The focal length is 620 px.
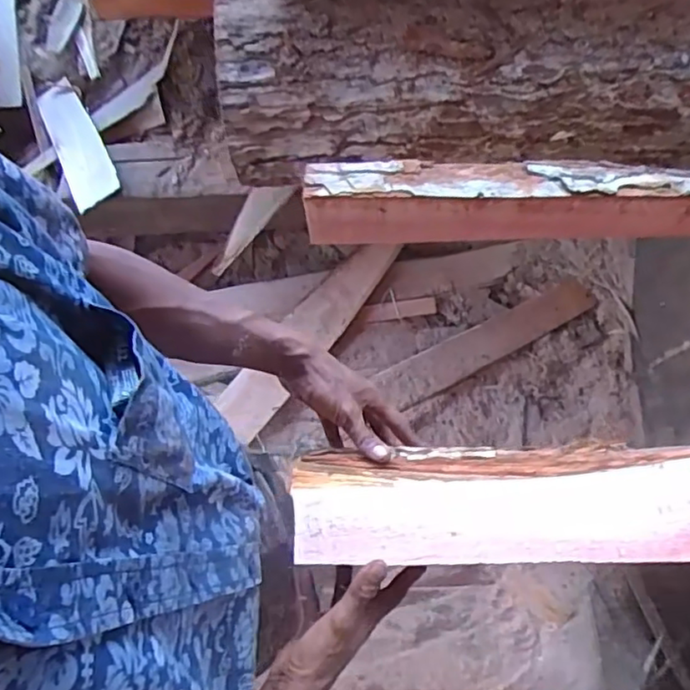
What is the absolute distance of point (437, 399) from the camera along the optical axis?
4.700ft

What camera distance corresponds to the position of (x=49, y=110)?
1429 mm

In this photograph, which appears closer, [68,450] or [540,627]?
[68,450]

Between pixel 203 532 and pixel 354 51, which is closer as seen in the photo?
pixel 203 532

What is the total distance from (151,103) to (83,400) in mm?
1236

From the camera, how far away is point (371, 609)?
21.79 inches

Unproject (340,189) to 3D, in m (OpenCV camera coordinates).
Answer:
(-0.005, -0.165, 0.655)

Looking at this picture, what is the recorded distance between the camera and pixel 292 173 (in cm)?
87.5

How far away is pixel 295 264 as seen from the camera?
1508mm

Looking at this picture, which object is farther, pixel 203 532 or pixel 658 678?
pixel 658 678

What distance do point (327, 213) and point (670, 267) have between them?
850 mm

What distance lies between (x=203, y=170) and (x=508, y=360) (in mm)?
802

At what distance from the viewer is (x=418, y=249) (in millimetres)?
1439

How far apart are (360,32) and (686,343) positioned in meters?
0.820

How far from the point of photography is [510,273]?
143.0 centimetres

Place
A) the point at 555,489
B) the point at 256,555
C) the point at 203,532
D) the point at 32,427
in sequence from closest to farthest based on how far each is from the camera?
the point at 32,427 → the point at 203,532 → the point at 256,555 → the point at 555,489

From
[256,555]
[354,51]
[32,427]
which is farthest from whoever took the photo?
[354,51]

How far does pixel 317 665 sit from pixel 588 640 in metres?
1.032

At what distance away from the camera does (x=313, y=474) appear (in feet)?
1.841

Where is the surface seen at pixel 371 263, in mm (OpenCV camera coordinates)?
(61, -189, 1434)

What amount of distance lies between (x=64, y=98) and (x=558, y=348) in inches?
49.90

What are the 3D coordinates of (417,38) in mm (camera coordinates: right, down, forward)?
(92, -390, 787)

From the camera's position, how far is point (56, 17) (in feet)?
4.616
